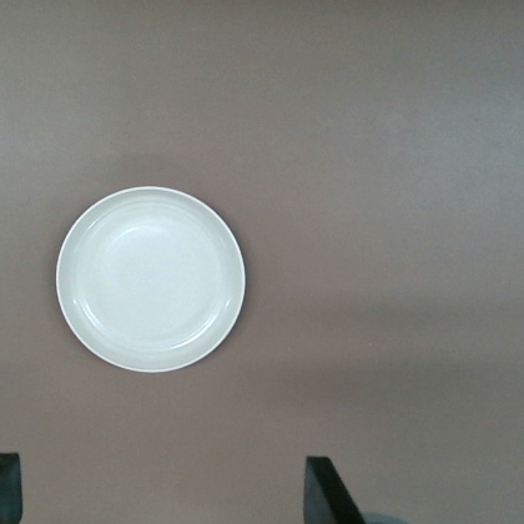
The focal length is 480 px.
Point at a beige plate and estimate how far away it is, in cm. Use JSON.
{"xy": [149, 278], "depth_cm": 52.8}
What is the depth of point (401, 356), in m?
0.553
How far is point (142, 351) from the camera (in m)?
0.539
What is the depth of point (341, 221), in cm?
52.5
